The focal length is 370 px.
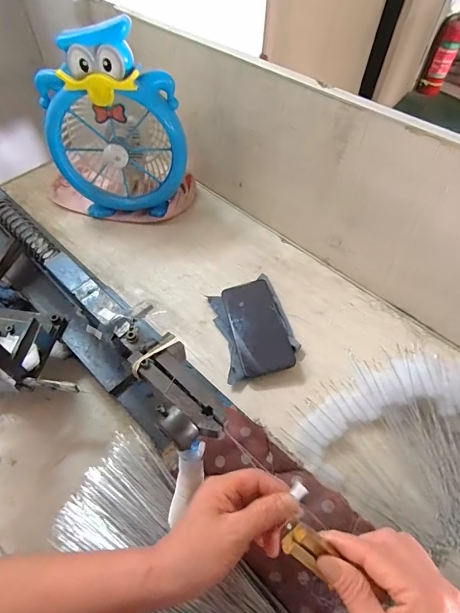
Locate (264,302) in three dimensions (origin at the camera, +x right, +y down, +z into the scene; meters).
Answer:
(0.054, -0.007, 0.580)

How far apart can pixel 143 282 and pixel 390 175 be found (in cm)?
41.5

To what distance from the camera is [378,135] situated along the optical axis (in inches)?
18.11

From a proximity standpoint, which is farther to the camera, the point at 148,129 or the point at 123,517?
the point at 148,129

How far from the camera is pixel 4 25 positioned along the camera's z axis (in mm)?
870

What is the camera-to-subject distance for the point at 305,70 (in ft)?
5.84

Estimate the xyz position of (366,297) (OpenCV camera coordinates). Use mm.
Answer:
(231, -15, 618)

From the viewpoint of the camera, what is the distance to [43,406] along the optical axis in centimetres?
51.3

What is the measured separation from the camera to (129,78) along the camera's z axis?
534 millimetres

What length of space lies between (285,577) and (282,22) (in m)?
1.81

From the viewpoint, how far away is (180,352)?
1.245 ft

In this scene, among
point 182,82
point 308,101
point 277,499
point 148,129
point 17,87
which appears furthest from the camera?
point 17,87

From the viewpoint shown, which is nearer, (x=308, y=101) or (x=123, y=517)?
(x=123, y=517)

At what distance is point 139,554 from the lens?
28.5 cm

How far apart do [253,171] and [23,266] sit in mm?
424

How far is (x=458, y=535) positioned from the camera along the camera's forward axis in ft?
1.37

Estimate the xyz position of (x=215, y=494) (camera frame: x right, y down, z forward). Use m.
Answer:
(-0.012, 0.157, 0.304)

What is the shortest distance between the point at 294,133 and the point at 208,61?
0.578ft

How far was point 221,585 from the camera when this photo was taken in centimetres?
35.6

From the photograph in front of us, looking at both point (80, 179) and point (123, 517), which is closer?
point (123, 517)

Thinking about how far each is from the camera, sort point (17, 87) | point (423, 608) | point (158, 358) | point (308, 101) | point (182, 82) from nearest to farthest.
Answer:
point (423, 608), point (158, 358), point (308, 101), point (182, 82), point (17, 87)

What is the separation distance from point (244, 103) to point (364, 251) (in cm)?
30.5

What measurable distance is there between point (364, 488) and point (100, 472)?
1.071ft
